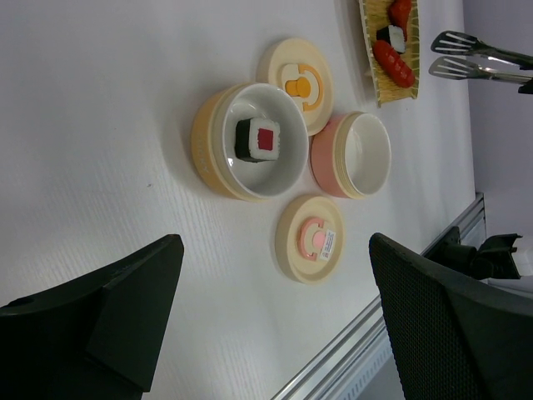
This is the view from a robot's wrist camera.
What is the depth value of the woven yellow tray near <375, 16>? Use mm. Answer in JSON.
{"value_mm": 500}
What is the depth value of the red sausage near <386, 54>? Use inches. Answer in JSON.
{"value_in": 18.8}
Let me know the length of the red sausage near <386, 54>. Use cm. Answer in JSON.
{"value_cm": 9.2}
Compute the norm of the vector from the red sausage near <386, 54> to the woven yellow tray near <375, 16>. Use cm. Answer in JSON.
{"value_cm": 7.4}
